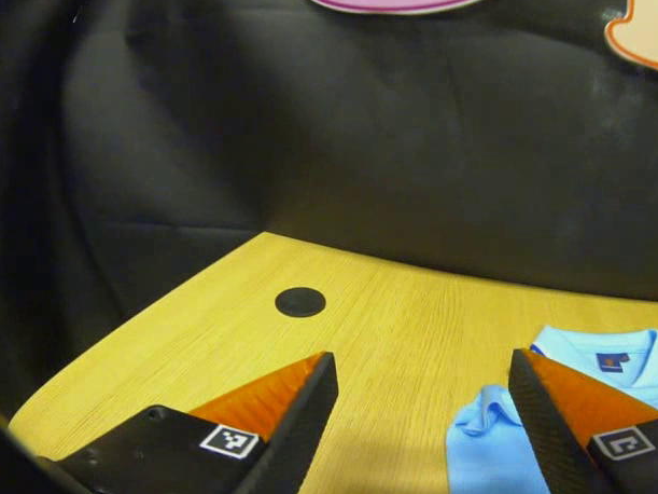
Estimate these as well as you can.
In three-dimensional space, how far apart are the point at (350, 474) and the shirt at (495, 471)? Answer: 10.1 cm.
In three-dimensional space, how far apart are the point at (345, 0) and the collar at (613, 352)? Answer: 53.4 cm.
In three-dimensional space, how far apart are the table at (193, 365) and the point at (629, 165)? Answer: 49.9 cm.
In three-dimensional space, how far apart are the point at (213, 298) and the point at (229, 12)? Answer: 40.0 cm.
In three-dimensional space, how far apart are the point at (592, 294) and the point at (498, 104)? Answer: 30.1 cm.
what is distance of the collar at (613, 352) to the camera Answer: 25.3 cm.
